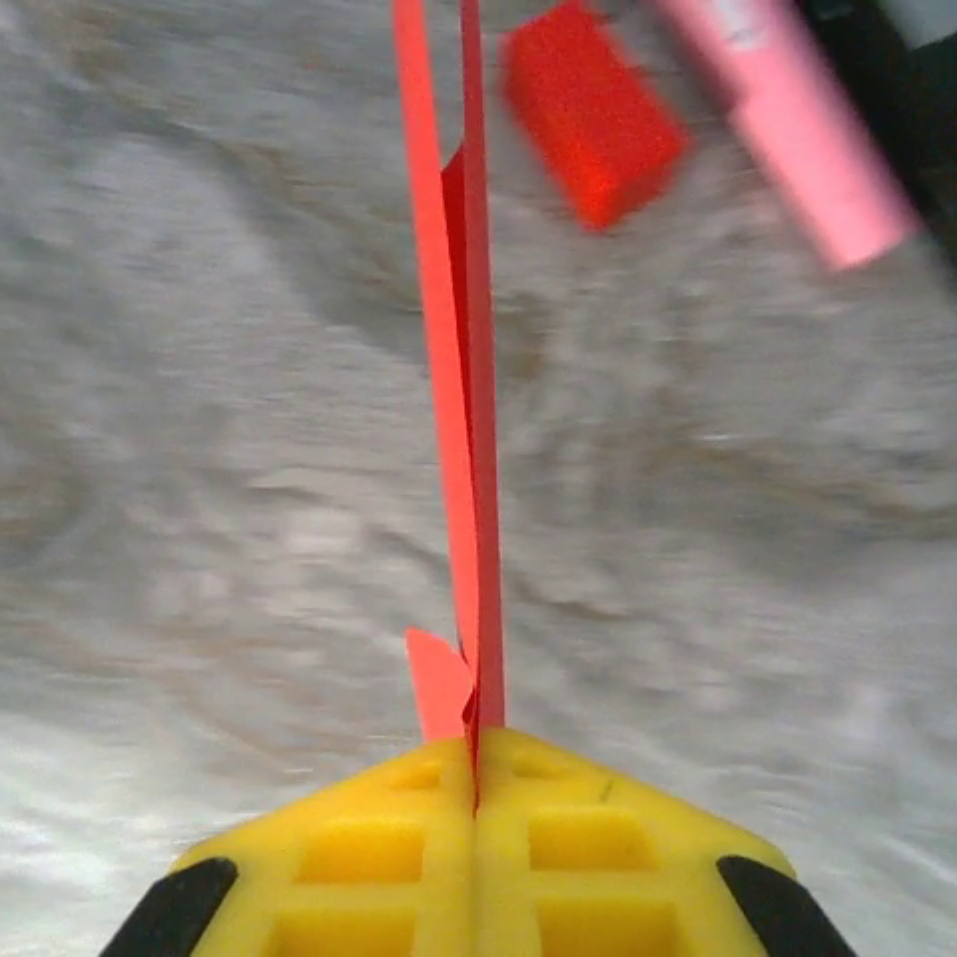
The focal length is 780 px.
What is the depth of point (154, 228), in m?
0.254
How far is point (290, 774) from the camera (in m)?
0.226
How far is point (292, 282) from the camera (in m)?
0.252
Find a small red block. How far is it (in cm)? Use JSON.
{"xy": [609, 140], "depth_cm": 22.8}
